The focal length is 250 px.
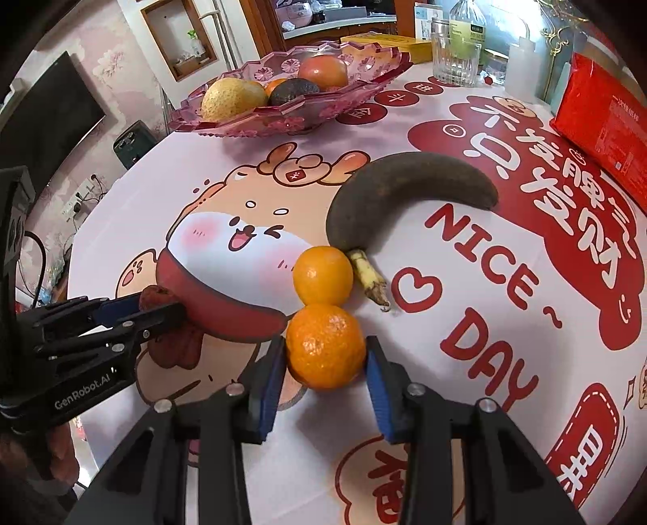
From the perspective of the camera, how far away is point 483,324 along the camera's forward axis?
0.396 ft

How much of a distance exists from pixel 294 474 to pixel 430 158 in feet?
0.706

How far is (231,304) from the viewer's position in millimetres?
155

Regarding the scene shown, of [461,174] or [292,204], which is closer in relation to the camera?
[461,174]

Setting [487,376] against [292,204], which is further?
[292,204]

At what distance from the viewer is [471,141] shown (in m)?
0.189

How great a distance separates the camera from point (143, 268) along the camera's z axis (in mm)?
191

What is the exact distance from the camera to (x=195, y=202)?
213mm

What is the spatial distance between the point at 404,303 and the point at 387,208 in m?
0.061

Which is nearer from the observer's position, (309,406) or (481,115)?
(309,406)

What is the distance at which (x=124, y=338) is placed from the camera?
0.308 ft

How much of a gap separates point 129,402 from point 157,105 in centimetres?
164.3

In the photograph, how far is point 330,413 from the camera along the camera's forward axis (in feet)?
0.384

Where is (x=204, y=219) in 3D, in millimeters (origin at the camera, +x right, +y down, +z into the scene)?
(-106, -52, 198)

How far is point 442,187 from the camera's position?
15.1cm

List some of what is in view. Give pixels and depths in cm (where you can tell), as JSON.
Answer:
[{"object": "round table", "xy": [282, 464], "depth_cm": 10.7}, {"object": "recessed wooden niche", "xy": [177, 40]}, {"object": "dark television screen", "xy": [53, 120]}, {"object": "wooden cabinet", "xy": [266, 24]}, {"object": "wall", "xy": [117, 60]}]

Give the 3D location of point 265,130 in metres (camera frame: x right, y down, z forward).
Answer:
(-0.049, -0.124, 0.176)

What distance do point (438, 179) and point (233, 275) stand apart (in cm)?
15.7
